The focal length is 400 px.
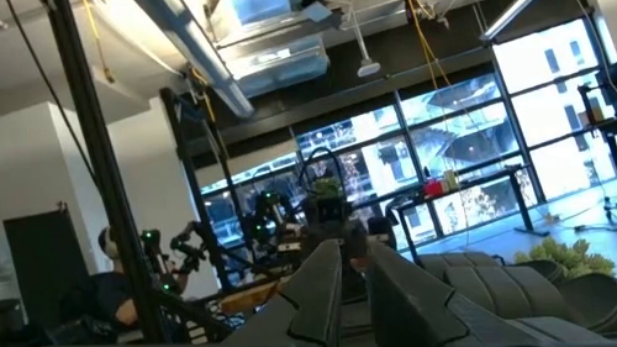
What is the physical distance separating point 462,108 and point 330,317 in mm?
4357

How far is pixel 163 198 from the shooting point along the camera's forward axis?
11.903 ft

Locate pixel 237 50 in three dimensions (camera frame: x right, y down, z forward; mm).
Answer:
(-586, -1025, 3408)

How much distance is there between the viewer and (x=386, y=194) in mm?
4029

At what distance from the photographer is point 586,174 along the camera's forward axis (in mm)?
3899

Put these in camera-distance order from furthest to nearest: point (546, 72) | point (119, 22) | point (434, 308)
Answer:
point (546, 72) → point (119, 22) → point (434, 308)

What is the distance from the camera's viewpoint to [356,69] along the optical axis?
13.444ft

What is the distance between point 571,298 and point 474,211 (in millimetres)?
3774

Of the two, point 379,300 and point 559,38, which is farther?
point 559,38

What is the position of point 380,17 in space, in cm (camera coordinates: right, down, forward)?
(68.0, -145.2, 378.2)

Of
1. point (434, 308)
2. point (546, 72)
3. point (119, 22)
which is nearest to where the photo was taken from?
point (434, 308)

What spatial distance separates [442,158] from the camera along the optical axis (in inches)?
158.68

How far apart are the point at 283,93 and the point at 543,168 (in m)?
2.727

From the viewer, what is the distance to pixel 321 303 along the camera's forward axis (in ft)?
0.226

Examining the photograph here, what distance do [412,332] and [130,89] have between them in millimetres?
4005

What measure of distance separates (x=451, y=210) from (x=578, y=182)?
1.360 meters

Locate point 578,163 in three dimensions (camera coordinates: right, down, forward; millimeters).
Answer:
(2716, -100, 3907)

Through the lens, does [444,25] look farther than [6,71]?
Yes

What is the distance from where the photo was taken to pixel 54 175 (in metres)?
3.309

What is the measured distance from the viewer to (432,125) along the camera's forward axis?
4.065 metres

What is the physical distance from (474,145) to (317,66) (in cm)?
176.9

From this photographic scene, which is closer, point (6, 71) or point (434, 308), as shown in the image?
point (434, 308)

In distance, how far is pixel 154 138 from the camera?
3.698 m
